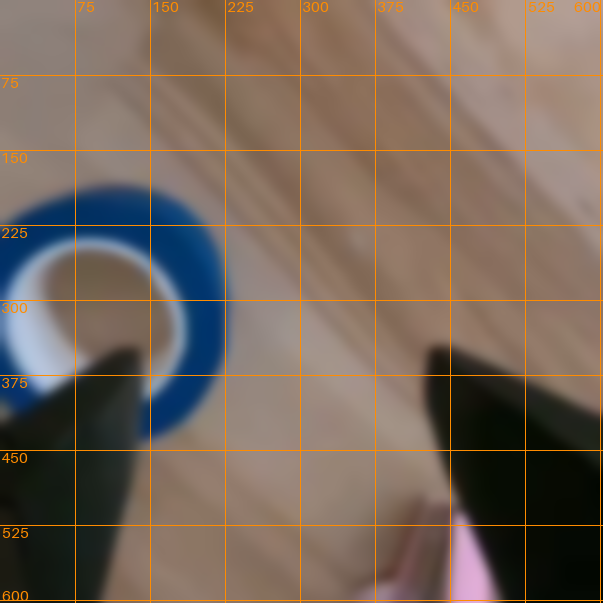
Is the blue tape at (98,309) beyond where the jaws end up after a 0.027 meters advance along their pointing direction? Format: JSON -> {"answer": true}
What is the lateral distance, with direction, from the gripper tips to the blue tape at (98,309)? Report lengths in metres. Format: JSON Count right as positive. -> {"right_m": -0.049}
